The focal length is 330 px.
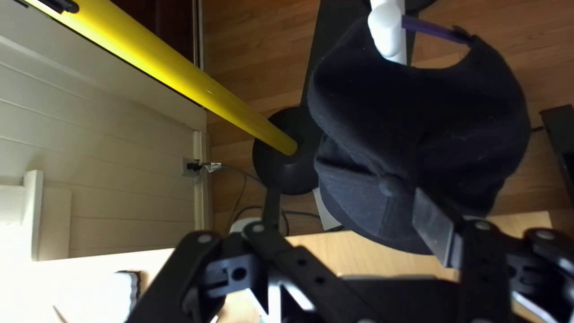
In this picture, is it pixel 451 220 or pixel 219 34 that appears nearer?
pixel 451 220

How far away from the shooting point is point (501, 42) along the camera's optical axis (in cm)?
110.1

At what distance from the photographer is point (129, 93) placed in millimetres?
1058

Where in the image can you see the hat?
[417,125]

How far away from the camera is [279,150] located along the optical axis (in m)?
1.16

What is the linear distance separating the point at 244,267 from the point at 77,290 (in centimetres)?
61.4

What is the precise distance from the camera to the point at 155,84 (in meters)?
1.18

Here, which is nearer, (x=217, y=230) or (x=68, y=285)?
(x=68, y=285)

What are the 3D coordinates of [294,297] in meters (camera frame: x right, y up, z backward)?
(0.002, -0.035, -0.085)

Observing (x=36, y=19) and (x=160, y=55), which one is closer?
(x=160, y=55)

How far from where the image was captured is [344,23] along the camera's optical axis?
1271 mm

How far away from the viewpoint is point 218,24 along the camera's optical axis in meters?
1.54

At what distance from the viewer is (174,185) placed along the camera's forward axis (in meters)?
1.20

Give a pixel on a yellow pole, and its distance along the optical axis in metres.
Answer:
(193,80), 0.664 metres

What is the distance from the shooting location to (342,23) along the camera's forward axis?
127.6 cm

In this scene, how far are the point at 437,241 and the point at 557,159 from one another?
99.2 centimetres

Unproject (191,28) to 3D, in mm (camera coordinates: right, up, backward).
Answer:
(-446, 616, -1507)

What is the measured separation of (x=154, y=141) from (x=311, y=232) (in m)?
0.64

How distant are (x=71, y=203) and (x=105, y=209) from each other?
0.10 m

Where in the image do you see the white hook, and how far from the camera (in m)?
(388,31), 0.203 m
